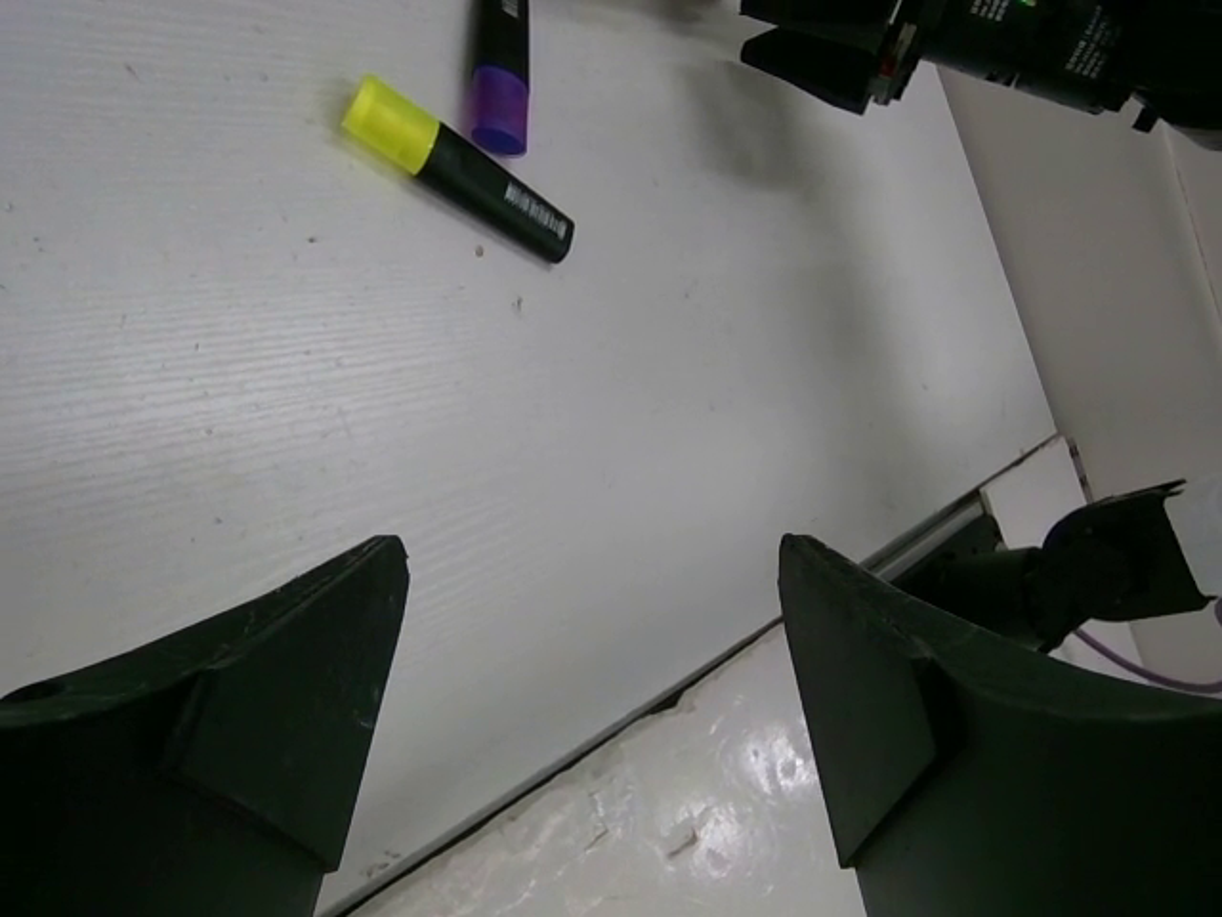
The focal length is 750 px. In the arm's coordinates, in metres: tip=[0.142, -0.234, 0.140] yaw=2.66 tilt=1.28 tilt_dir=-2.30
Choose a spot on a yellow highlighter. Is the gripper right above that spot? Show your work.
Yellow highlighter: at (392, 125)
Where the gripper would land: (347, 614)
Error right in the image ≈ -0.010 m (measured parallel to the ground, though from here the point appears right of the landing spot)
Error up in the image ≈ 0.181 m
Image right, in the arm's axes = (cos(yaw), sin(yaw)) = (cos(2.66), sin(2.66)) = (-0.886, 0.463)
Image up, in the arm's axes = (-sin(yaw), cos(yaw)) = (-0.463, -0.886)
Move = error right * image right + error up * image up = -0.010 * (-0.886, 0.463) + 0.181 * (-0.463, -0.886) = (-0.075, -0.165) m
New position = tip + move = (0.142, -0.234) + (-0.075, -0.165) = (0.067, -0.399) m
Length of the move = sqrt((-0.075)^2 + (-0.165)^2) = 0.181 m
Lined up (within 0.02 m)? 0.181 >= 0.02, so no
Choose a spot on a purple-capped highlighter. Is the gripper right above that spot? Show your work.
Purple-capped highlighter: at (499, 104)
Where the gripper would land: (347, 614)
Error right in the image ≈ 0.035 m
Error up in the image ≈ 0.217 m
Image right, in the arm's axes = (cos(yaw), sin(yaw)) = (cos(2.66), sin(2.66)) = (-0.886, 0.463)
Image up, in the arm's axes = (-sin(yaw), cos(yaw)) = (-0.463, -0.886)
Move = error right * image right + error up * image up = 0.035 * (-0.886, 0.463) + 0.217 * (-0.463, -0.886) = (-0.131, -0.176) m
New position = tip + move = (0.142, -0.234) + (-0.131, -0.176) = (0.011, -0.410) m
Length of the move = sqrt((-0.131)^2 + (-0.176)^2) = 0.219 m
Lined up (within 0.02 m)? 0.219 >= 0.02, so no
